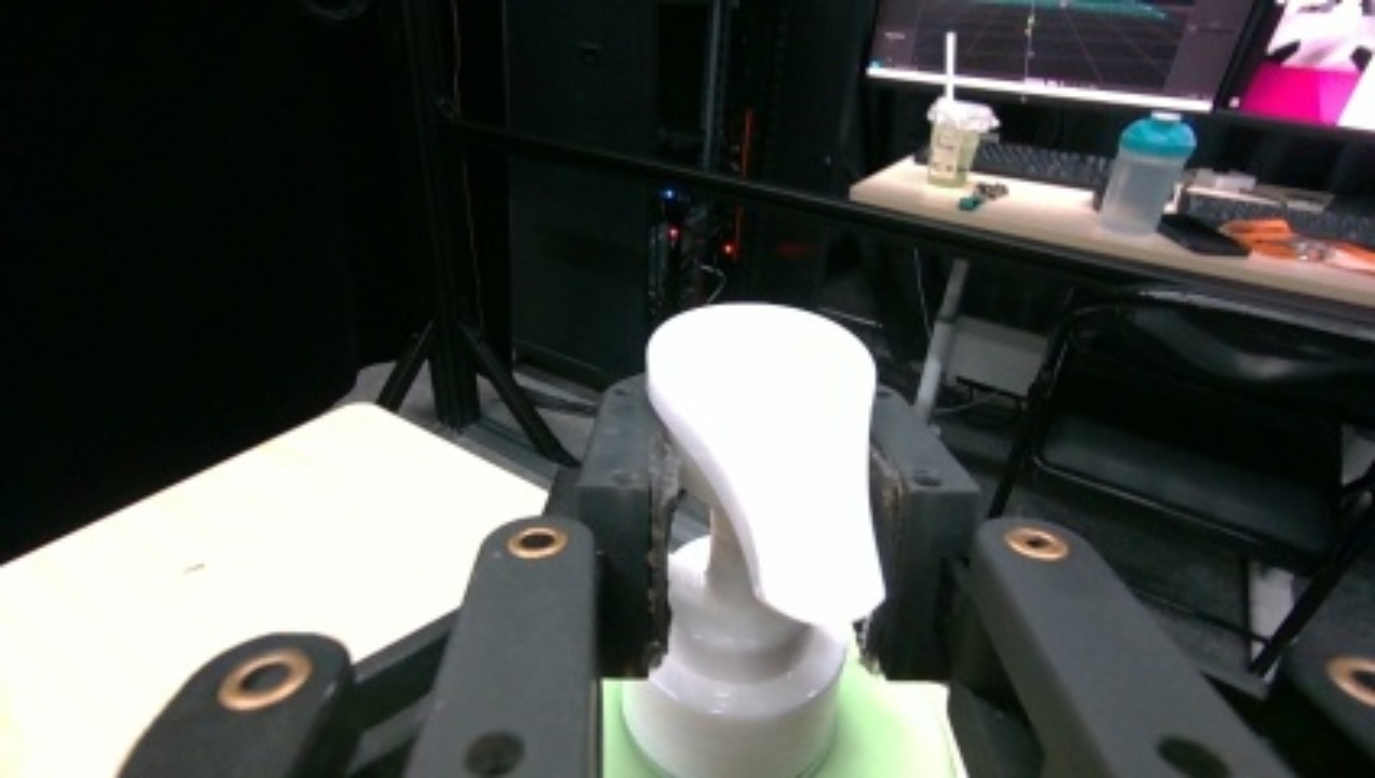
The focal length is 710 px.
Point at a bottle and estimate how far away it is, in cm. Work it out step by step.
Pixel: (1159, 141)
Opposite edges: (1115, 158), (1171, 184)
Size in the image = √((1171 - 1115)² + (184 - 158)²) = 62 px
Actual size ≈ 8.0 cm
Depth = focal length × actual size / size in the image = 710 × 8.0 / 62 = 91.6 cm
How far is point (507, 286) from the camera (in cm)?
174.1
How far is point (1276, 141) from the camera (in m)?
1.289
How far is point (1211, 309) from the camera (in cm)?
76.3
